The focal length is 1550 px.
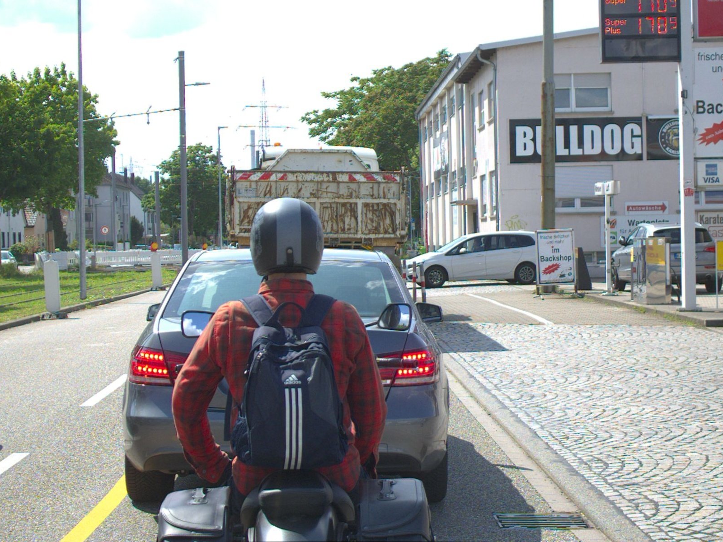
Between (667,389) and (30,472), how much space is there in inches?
271

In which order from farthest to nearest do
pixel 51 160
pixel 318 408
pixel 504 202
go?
1. pixel 51 160
2. pixel 504 202
3. pixel 318 408

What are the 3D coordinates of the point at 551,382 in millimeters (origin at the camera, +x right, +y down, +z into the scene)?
(1931, 1135, 15806)

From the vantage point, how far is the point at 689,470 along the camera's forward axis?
9.92 meters

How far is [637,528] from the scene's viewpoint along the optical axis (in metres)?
8.19

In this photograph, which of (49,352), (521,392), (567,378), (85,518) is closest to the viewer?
(85,518)

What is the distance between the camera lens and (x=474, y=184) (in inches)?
2513

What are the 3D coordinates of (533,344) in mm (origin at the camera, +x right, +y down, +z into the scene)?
(2355, 1003, 21219)

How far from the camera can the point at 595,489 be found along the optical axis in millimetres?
9434

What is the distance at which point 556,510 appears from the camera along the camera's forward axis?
888cm

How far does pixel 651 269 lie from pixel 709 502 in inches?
1026

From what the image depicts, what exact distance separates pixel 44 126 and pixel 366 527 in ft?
232

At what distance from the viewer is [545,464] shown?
10.6 metres

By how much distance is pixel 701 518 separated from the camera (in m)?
8.36

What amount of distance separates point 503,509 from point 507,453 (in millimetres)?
2252

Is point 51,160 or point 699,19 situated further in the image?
point 51,160

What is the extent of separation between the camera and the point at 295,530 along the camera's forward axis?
4.59 metres

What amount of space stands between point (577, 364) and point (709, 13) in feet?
32.5

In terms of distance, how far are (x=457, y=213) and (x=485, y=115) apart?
13.5m

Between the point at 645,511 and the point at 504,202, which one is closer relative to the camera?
the point at 645,511

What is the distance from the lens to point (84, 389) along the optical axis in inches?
613

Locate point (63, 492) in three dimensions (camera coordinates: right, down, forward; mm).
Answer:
(-1804, 1336, 9361)
